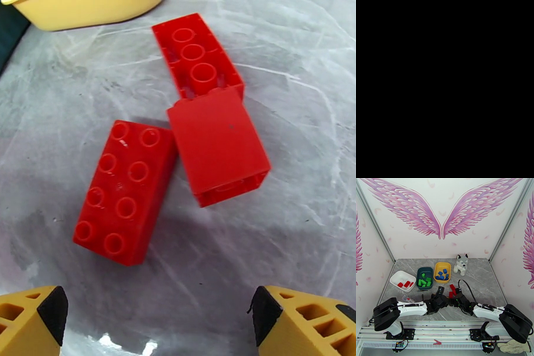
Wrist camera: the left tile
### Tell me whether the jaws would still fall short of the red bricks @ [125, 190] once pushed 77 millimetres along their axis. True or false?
false

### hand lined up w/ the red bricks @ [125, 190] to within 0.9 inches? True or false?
false

